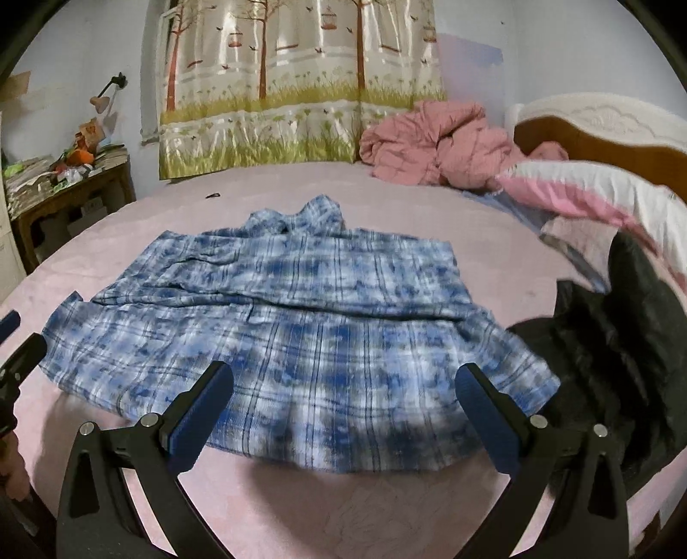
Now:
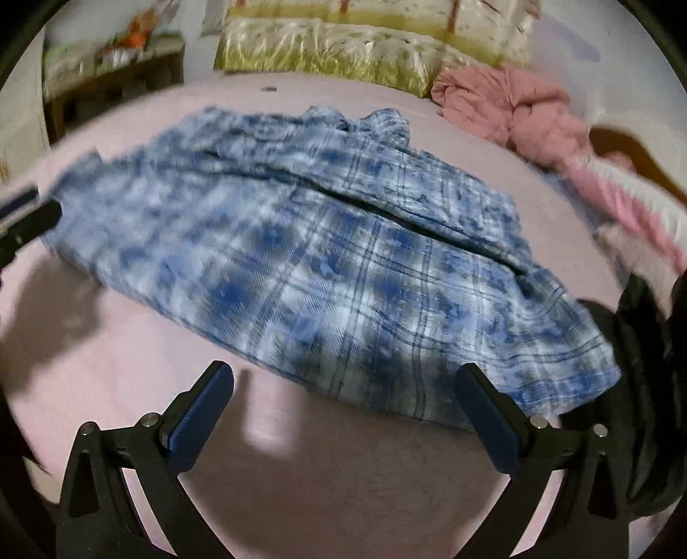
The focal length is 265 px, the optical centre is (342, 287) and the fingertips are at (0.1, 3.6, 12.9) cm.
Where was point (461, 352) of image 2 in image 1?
[407, 411]
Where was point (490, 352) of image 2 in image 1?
[435, 403]
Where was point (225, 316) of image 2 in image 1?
[221, 430]
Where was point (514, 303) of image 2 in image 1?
[453, 352]
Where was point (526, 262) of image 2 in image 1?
[461, 308]
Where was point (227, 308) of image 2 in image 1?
[222, 425]
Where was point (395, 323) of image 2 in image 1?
[346, 405]
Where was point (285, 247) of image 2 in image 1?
[252, 367]
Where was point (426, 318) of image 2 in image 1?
[371, 394]
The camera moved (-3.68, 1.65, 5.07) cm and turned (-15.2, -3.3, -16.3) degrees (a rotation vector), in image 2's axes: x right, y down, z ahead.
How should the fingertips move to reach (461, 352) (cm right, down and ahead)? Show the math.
Same point in image 1: (407, 411)
Lens distortion: too large to triangulate
Estimated depth ≈ 15.0 cm
Right of the camera ≈ 7.4 cm
Down from the camera ≈ 4.1 cm
From the fingertips = (right, down, depth) − fingertips = (7.4, 4.1, 15.0) − (0.1, 3.6, 12.9) = (7.3, 0.5, 2.1) cm
If I closed now, would that point be between the fingertips? no
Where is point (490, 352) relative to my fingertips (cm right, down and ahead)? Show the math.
Same point in image 1: (435, 403)
Lens distortion: too large to triangulate
Estimated depth ≈ 15.0 cm
Right of the camera ≈ 9.7 cm
Down from the camera ≈ 4.3 cm
From the fingertips = (right, down, depth) − fingertips = (9.7, 4.3, 15.0) − (0.1, 3.6, 12.9) = (9.6, 0.7, 2.1) cm
If I closed now, would that point be between the fingertips? no
